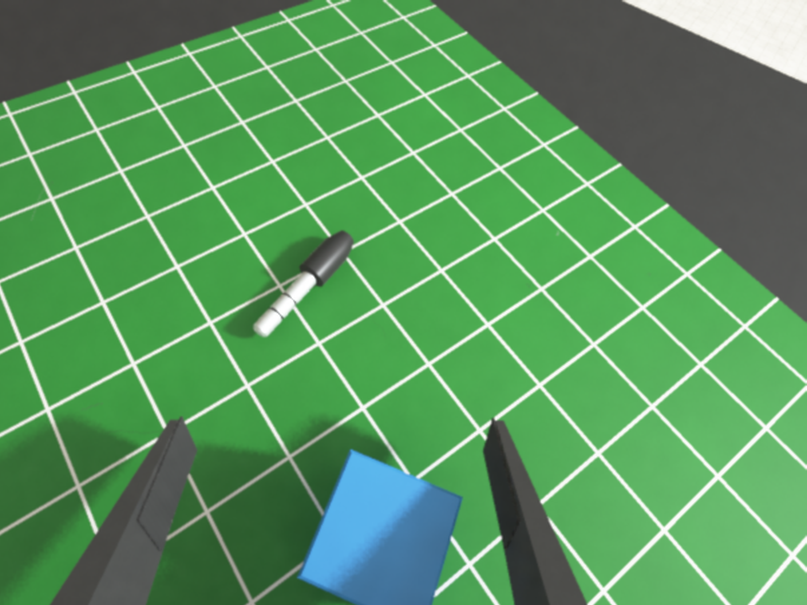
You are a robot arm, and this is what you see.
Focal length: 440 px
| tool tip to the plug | 6 centimeters. |
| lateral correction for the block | Right. |
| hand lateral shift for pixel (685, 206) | Right: 16 centimeters. |
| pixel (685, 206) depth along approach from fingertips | 12 centimeters. |
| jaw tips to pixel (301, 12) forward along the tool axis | 23 centimeters. |
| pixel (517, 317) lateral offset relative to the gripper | Right: 7 centimeters. |
